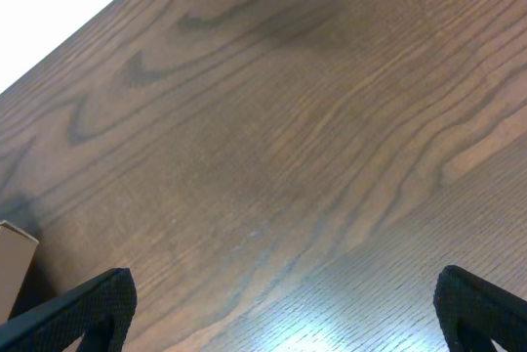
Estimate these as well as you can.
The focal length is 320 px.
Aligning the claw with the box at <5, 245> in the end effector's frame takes 27 cm left and 12 cm down.
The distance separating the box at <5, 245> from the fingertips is 34 cm.
